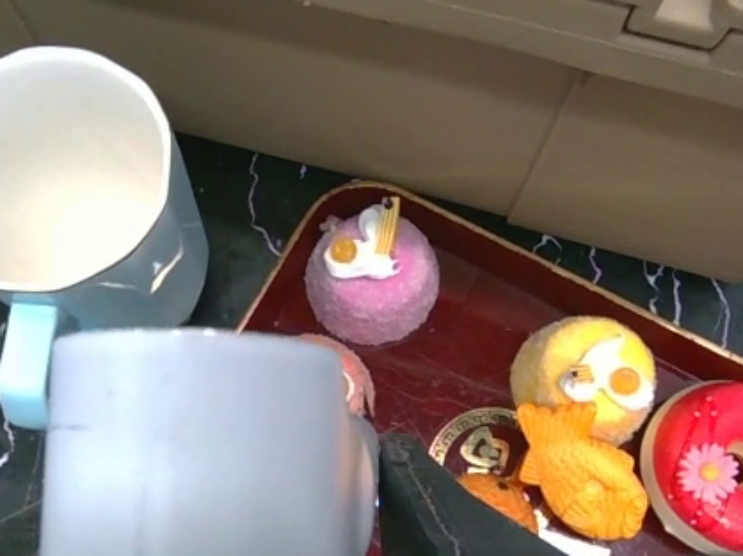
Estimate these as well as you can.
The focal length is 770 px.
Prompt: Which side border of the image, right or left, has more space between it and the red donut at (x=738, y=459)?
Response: Left.

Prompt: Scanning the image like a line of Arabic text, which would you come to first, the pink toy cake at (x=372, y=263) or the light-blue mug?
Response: The pink toy cake.

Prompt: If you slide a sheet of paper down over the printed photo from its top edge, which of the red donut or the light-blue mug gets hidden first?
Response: The light-blue mug.

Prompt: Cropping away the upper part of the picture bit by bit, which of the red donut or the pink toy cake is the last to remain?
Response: The red donut.

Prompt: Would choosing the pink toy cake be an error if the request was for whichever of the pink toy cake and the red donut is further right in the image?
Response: Yes.

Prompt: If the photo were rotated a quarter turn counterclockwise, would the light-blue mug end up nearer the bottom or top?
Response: Bottom.

